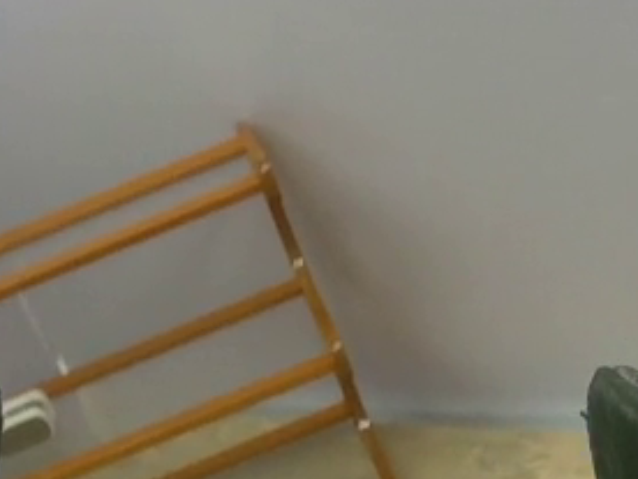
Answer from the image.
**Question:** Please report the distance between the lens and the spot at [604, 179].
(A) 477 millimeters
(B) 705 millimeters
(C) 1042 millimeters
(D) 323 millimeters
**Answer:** B

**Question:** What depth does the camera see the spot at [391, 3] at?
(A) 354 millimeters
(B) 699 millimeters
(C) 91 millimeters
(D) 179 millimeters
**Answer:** B

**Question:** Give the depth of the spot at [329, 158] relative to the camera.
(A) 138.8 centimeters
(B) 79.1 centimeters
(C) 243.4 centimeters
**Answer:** B

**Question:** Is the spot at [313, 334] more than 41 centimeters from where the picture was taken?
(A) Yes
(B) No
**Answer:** A

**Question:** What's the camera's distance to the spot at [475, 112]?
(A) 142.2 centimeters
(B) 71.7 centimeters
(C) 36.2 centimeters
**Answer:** B

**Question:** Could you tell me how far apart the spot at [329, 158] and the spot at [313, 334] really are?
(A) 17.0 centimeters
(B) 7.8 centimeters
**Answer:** A

